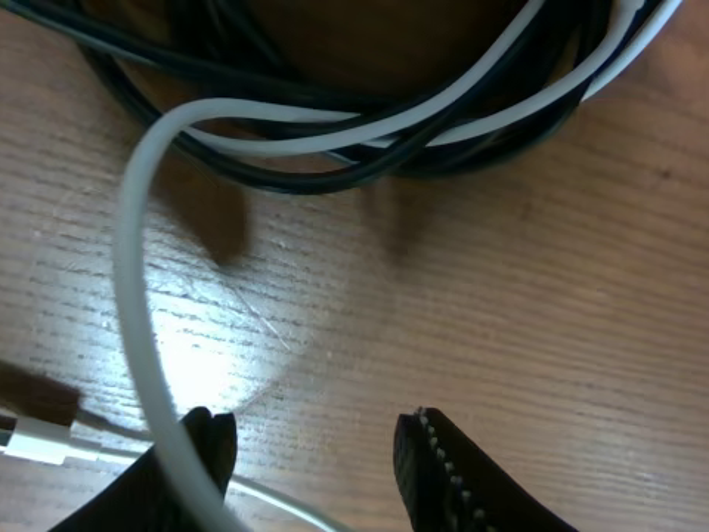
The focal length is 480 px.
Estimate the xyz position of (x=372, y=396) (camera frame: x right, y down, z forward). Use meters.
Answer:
(0.005, 0.038, 0.141)

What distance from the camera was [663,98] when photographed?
12.1 cm

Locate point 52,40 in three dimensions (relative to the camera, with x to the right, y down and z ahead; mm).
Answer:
(-58, -44, 88)

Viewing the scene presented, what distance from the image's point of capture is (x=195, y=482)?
73 millimetres

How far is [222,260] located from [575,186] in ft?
0.298

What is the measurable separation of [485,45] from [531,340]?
0.272ft

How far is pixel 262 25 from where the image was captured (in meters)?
0.095

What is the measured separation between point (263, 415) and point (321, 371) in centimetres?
2.2

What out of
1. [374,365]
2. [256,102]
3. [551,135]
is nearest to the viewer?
[256,102]

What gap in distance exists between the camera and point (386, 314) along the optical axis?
0.130 meters

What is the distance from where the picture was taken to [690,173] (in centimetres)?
13.2

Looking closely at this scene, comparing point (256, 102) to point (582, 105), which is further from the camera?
point (582, 105)

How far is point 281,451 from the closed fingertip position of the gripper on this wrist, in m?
0.054

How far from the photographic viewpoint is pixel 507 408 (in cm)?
15.4

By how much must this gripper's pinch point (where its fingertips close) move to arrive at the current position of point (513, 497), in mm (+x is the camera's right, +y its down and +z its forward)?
(30, -3, -30)

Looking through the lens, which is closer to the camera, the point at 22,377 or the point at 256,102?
the point at 256,102

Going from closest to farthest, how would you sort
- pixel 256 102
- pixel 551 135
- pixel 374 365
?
pixel 256 102
pixel 551 135
pixel 374 365

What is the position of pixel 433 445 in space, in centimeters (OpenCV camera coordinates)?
(1.3, 3.0, 8.3)

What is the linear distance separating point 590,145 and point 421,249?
48 mm

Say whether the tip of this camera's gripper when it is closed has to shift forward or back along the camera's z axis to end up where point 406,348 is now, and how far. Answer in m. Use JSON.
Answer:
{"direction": "forward", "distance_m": 0.041}

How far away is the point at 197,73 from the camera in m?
0.089

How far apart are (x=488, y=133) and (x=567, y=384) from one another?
0.092 meters

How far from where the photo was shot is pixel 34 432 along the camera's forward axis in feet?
0.375

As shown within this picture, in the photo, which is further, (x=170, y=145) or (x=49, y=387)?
(x=49, y=387)

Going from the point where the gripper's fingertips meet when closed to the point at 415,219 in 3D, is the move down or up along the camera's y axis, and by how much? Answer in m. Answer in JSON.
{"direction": "up", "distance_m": 0.045}

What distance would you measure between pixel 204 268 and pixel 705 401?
17.3cm

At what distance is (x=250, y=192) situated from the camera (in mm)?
109
